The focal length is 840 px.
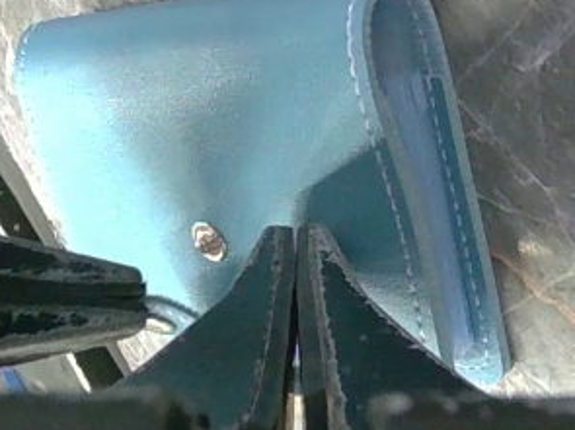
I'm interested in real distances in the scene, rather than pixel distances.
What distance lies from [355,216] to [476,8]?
0.124ft

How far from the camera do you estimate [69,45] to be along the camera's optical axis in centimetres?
16.9

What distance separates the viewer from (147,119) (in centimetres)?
16.1

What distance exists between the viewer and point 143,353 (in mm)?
257

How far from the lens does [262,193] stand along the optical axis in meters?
0.149

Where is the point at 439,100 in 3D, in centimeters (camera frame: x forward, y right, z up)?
(13.4, 2.4, 1.9)

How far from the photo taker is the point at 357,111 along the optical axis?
0.413ft

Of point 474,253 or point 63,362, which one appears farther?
point 63,362

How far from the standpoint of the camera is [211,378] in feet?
0.268

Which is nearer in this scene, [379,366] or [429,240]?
[379,366]

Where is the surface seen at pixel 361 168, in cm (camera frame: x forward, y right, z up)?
(13.1, 1.2, 0.7)

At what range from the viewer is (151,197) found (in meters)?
0.171

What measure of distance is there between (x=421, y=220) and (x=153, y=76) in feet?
0.188

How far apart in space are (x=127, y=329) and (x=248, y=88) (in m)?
0.050

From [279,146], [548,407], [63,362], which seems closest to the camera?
[548,407]

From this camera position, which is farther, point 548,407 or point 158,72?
point 158,72

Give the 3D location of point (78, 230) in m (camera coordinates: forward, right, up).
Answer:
(0.193, -0.047, -0.003)

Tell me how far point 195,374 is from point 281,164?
0.065 m

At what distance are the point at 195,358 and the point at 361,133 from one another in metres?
0.052

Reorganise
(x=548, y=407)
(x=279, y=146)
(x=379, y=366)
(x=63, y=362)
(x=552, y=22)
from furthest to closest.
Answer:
(x=63, y=362) > (x=279, y=146) > (x=552, y=22) > (x=379, y=366) > (x=548, y=407)

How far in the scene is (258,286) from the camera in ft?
0.362

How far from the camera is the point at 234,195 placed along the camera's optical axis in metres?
0.154

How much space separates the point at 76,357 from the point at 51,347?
6.05 inches
